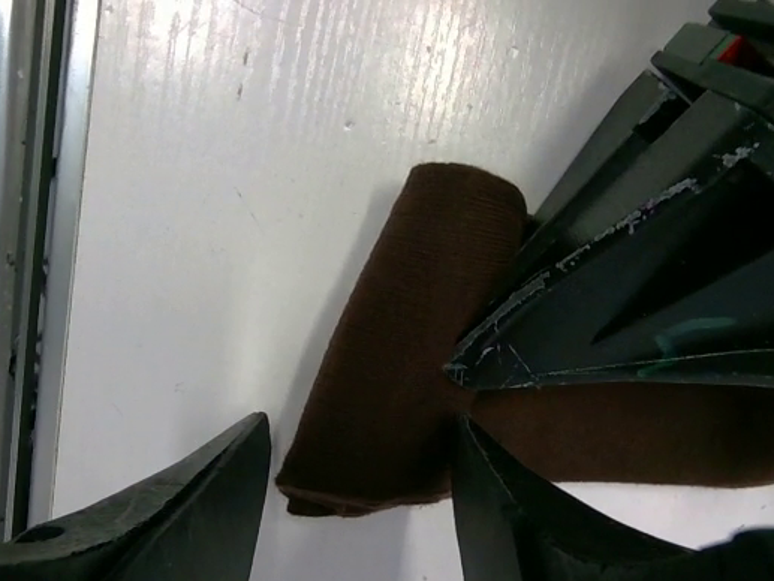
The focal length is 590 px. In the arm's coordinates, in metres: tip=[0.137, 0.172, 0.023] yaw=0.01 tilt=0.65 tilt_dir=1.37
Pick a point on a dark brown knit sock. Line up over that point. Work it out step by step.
Dark brown knit sock: pixel (369, 452)
Where the gripper would land: (357, 429)
Gap right in the image ≈ 0.003 m
Gap up in the image ≈ -0.006 m
Image right, in the arm's axes = (cos(yaw), sin(yaw)) = (cos(0.01), sin(0.01)) = (1.000, 0.010)
Image up, in the arm's axes = (-sin(yaw), cos(yaw)) = (-0.010, 1.000)
Move = gap right × image right + gap up × image up = 0.003 × (1.000, 0.010) + (-0.006) × (-0.010, 1.000) = (0.003, -0.006) m
Goal = tip + move = (0.137, 0.172) + (0.003, -0.006) = (0.140, 0.166) m
Length of the move = √(0.003² + (-0.006)²) = 0.007 m
Already lined up (within 0.02 m)? 0.007 < 0.02, so yes
